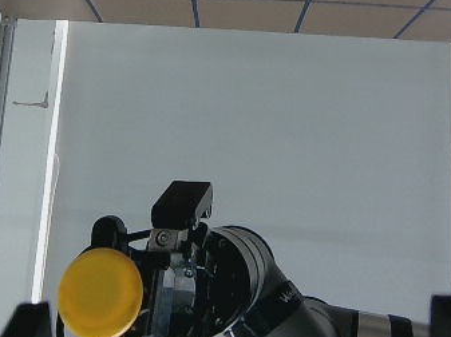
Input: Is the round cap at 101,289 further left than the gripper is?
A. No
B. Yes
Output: B. Yes
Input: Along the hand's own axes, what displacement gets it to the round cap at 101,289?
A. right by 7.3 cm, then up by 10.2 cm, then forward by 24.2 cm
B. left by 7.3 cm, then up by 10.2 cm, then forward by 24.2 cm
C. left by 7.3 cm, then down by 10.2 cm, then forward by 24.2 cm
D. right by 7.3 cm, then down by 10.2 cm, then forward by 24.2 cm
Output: C. left by 7.3 cm, then down by 10.2 cm, then forward by 24.2 cm
